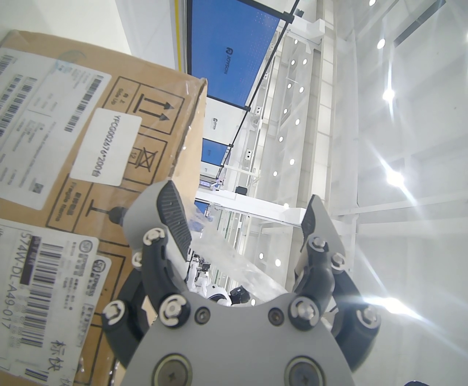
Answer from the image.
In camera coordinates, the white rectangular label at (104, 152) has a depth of 4 inches.
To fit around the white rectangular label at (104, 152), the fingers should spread 1 inch.
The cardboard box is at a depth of 5 inches.
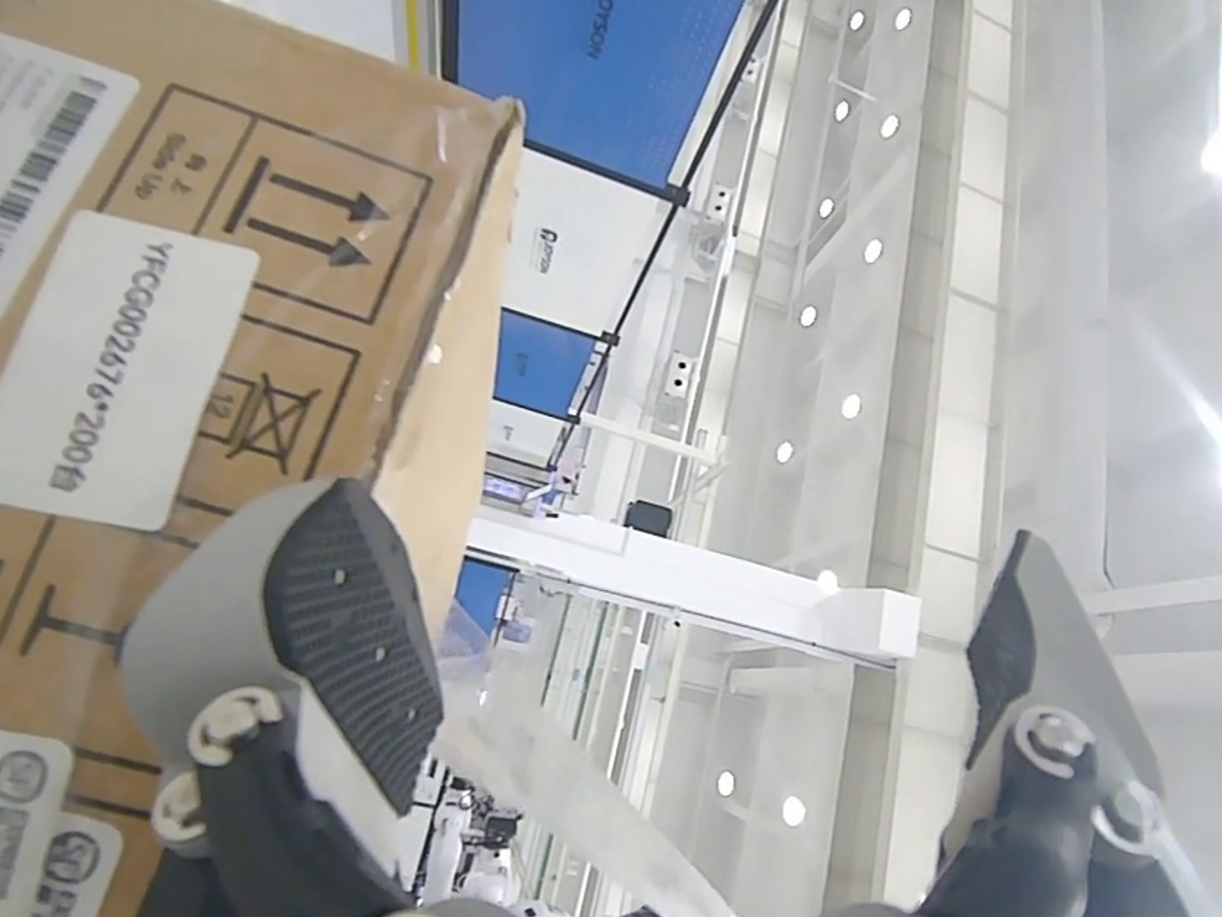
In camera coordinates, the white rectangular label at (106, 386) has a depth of 4 inches.
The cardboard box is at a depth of 5 inches.
